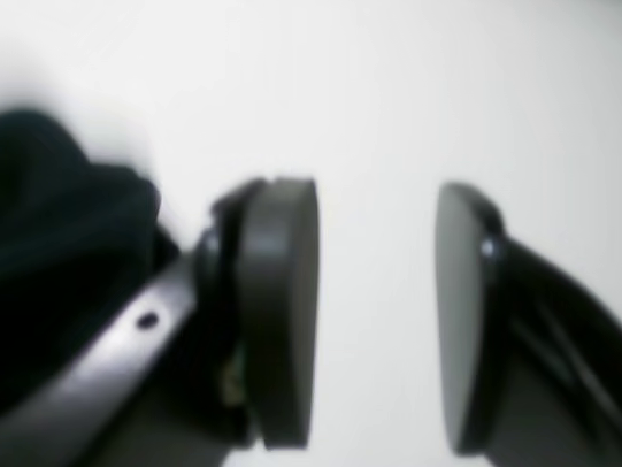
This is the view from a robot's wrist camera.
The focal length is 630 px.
The distance between the lens and the surface at column 191, row 129 is 40.3 centimetres.
In camera coordinates, the surface at column 583, row 36 has a depth of 56.7 centimetres.
The surface at column 361, row 89 appears at a camera distance of 45.9 centimetres.
The surface at column 581, row 106 has a depth from the camera of 48.6 centimetres.
Of the surface at column 28, row 77 and the surface at column 588, row 87, the one with the larger depth is the surface at column 588, row 87.
The depth at the surface at column 185, row 219 is 34.9 centimetres.
